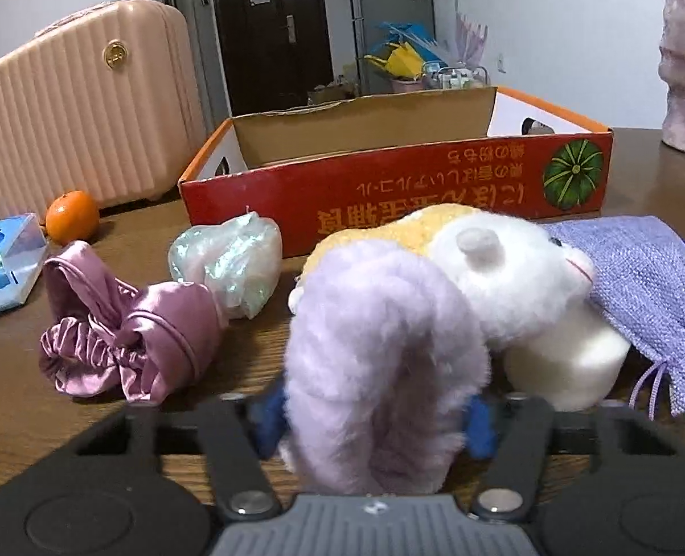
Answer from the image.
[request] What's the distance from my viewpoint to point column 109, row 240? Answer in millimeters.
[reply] 383 millimeters
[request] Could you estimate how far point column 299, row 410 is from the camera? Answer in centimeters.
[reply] 10.6 centimeters
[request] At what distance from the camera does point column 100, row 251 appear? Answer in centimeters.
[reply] 36.5 centimeters
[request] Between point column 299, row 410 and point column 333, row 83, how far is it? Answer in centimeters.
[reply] 454.0 centimeters
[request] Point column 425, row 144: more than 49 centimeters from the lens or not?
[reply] no
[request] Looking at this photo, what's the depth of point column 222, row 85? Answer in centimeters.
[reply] 409.8 centimeters
